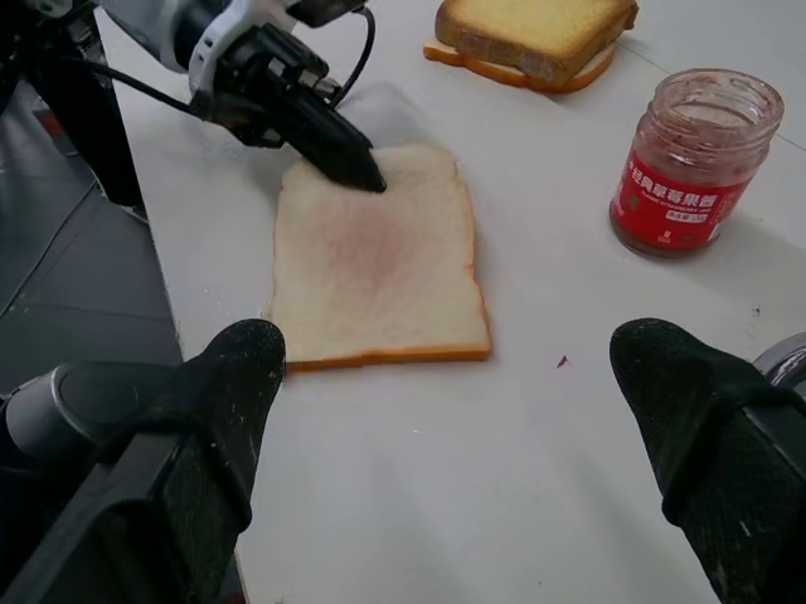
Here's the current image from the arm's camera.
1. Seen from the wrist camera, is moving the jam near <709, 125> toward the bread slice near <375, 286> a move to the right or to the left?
left
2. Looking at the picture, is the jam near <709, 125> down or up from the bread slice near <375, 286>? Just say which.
up
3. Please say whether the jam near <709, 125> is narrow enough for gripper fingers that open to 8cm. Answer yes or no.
yes
